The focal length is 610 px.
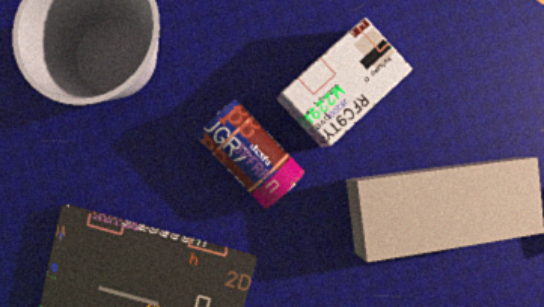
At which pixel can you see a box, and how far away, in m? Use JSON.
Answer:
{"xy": [344, 83], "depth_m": 0.351}

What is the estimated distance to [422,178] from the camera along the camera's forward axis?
13.98 inches

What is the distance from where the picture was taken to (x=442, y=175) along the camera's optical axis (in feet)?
1.168

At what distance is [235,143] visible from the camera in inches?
13.84

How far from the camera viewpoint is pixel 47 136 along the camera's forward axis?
376 millimetres

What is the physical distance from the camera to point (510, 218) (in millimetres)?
359

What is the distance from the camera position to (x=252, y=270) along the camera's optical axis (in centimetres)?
36.9

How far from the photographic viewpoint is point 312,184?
0.387 m

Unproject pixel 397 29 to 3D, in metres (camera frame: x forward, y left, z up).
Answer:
(0.393, -0.082, 0.083)

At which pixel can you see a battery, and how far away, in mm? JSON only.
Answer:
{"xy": [250, 154], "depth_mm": 352}

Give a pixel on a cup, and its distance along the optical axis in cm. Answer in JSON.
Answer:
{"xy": [88, 32], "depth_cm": 37.5}

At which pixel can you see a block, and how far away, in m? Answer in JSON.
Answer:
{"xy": [445, 206], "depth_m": 0.356}

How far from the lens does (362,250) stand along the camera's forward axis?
1.192 feet
